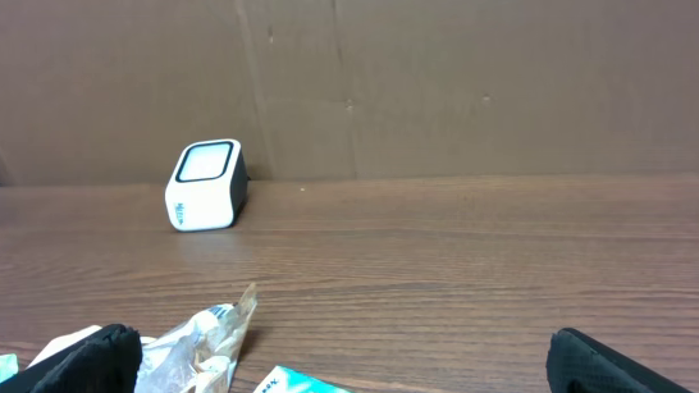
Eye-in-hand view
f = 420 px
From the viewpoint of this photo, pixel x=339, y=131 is 62.8 centimetres away.
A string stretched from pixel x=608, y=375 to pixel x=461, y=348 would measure 26.9 centimetres.
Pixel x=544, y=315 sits 34.3 centimetres from the camera.
